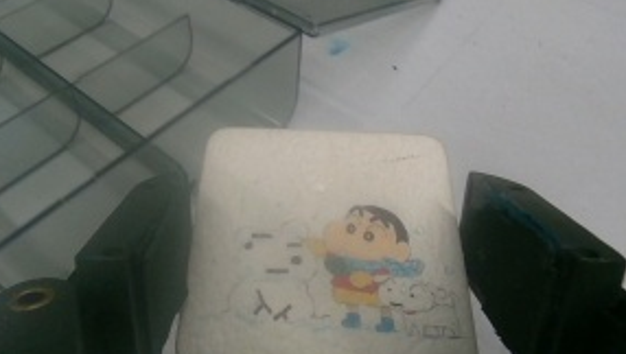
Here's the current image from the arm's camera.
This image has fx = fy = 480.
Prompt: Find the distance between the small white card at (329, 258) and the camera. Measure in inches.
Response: 3.4 inches.

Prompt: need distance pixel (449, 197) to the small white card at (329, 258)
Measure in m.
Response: 0.028 meters.

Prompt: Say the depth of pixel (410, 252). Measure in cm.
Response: 8.9 centimeters.

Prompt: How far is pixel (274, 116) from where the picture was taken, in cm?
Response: 18.8 centimeters.

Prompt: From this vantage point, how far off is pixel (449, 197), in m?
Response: 0.096 meters.

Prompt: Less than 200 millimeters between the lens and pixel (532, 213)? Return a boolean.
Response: True

